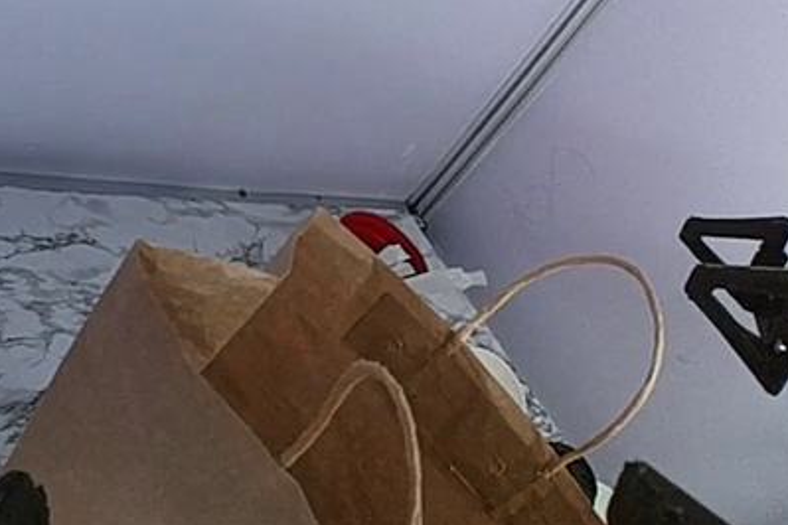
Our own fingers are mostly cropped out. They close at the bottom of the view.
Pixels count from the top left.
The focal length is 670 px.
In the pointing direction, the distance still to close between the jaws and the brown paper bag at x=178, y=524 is 0.072 m.
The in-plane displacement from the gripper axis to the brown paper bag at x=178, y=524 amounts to 0.050 m to the left and 0.111 m down.
